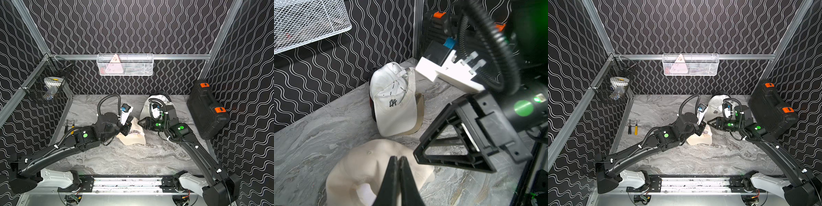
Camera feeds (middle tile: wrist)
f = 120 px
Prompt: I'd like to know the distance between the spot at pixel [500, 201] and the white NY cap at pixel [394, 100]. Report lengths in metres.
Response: ~0.41 m

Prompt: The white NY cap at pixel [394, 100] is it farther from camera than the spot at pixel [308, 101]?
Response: No.

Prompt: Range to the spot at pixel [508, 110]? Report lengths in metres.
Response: Estimated at 0.13 m.

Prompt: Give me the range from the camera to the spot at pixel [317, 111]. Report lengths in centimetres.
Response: Approximately 50 cm.

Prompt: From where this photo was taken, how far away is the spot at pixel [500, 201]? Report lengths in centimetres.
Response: Roughly 36 cm.

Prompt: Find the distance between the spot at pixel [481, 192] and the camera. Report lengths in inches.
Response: Close to 15 in.

